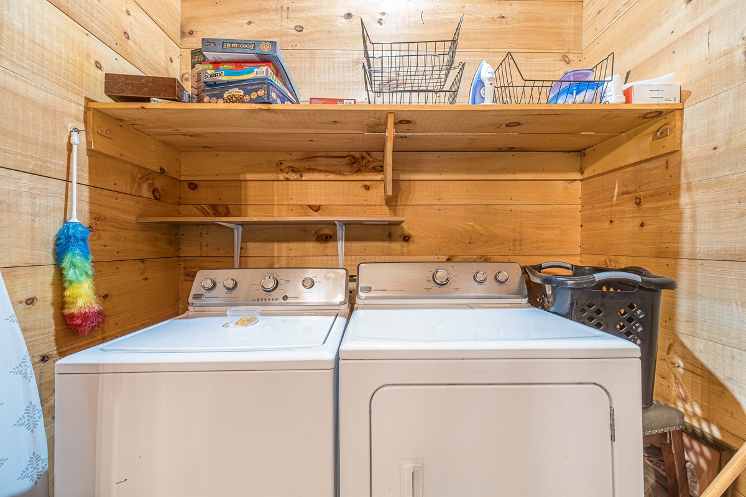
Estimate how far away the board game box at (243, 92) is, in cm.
122.4
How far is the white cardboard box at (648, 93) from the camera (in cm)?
116.5
